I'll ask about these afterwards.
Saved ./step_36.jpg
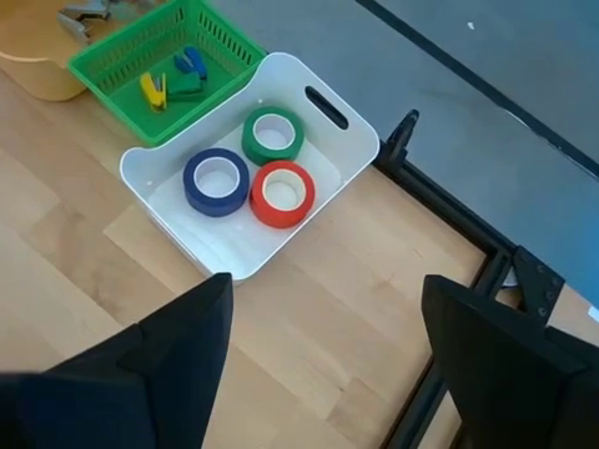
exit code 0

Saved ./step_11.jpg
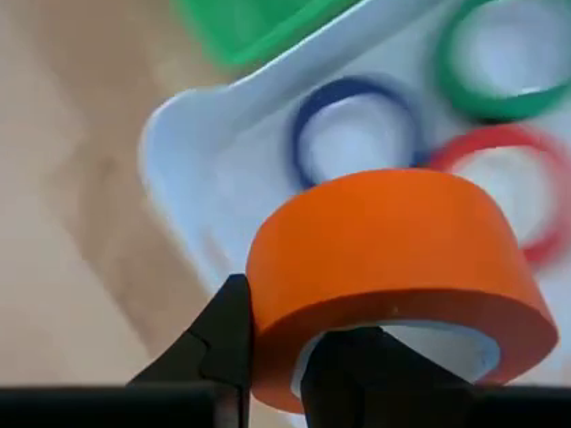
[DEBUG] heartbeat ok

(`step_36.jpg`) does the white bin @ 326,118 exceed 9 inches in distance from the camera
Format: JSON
{"value": true}
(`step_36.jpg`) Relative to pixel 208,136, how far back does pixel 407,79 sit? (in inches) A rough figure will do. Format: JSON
{"value_in": 50}
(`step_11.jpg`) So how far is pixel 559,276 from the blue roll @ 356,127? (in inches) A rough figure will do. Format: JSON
{"value_in": 5}
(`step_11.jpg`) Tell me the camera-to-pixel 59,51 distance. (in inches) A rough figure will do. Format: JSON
{"value_in": 9}
